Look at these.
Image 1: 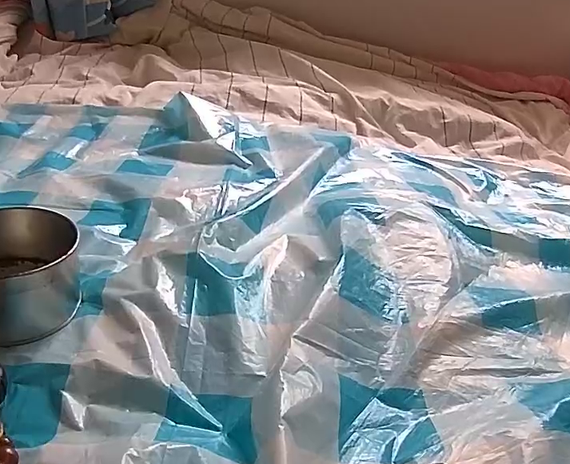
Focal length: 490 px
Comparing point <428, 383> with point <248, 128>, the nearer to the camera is point <428, 383>.
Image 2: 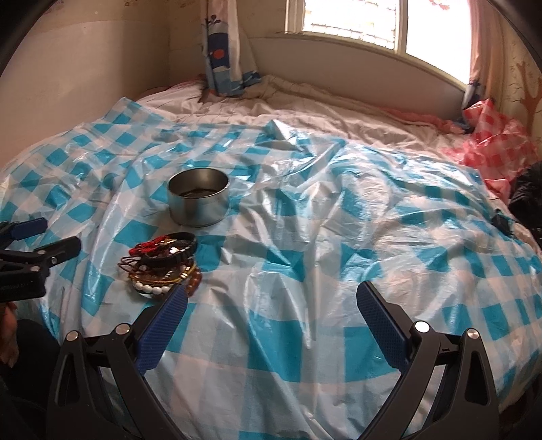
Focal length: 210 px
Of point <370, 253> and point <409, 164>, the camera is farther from point <409, 164>.
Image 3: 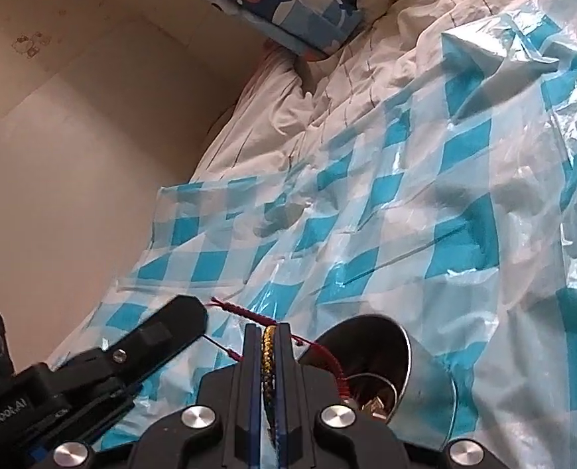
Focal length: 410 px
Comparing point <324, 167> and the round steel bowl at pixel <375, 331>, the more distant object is point <324, 167>.
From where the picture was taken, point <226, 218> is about 70 cm away.
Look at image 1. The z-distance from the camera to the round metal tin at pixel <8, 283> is 25 cm.
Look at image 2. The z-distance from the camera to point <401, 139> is 68 cm.
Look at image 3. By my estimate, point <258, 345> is 11 cm from the camera.
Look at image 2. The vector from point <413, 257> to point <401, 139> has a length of 69 cm.
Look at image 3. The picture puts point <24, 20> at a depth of 99 cm.
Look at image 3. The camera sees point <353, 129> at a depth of 58 cm.
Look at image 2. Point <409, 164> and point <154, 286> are 67 cm apart.
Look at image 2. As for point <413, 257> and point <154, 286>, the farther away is point <413, 257>.
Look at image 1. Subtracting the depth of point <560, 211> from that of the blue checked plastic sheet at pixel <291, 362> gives -33 cm.
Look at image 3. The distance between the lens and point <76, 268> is 90 cm.
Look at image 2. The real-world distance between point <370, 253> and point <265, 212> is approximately 16 cm.
